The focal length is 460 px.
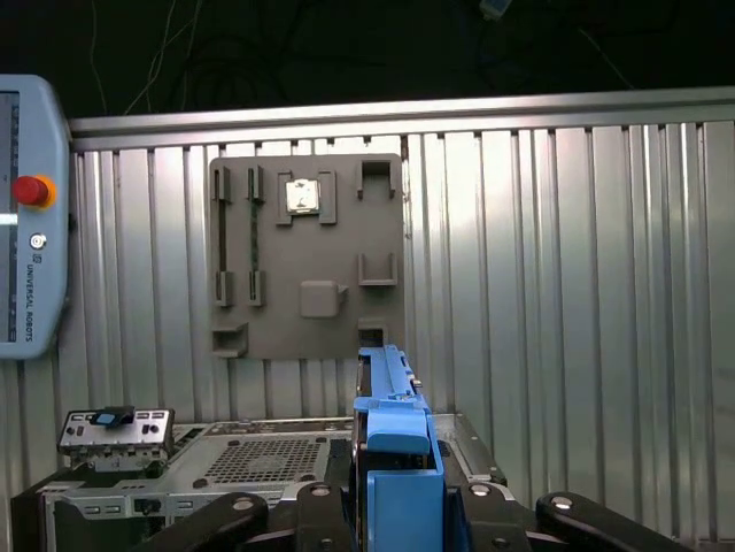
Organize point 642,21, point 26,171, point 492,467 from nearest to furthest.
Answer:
point 492,467, point 26,171, point 642,21

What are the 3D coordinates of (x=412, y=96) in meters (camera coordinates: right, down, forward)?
(0.136, -0.537, 1.296)

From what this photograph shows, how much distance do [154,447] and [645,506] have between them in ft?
1.635

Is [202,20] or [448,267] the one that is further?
[202,20]

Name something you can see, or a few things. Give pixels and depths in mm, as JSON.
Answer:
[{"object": "teach pendant", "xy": [30, 219], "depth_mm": 461}, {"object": "disk", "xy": [387, 403], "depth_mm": 149}]

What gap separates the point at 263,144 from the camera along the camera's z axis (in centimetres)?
49.0

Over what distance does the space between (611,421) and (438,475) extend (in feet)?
1.464

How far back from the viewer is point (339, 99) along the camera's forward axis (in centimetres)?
129.9

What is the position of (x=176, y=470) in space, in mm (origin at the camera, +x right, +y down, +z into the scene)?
(-152, 150, 363)

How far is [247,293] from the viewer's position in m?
0.480

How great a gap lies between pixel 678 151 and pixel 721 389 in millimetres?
260

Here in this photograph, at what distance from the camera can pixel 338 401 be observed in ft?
1.610

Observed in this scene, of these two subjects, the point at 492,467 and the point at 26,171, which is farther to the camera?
the point at 26,171

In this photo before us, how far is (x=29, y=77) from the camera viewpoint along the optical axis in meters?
0.464

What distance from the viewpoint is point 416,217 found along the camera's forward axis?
49.0 centimetres

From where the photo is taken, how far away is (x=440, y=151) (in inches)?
19.38

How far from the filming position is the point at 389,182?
18.30 inches

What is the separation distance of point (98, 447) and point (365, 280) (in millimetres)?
280
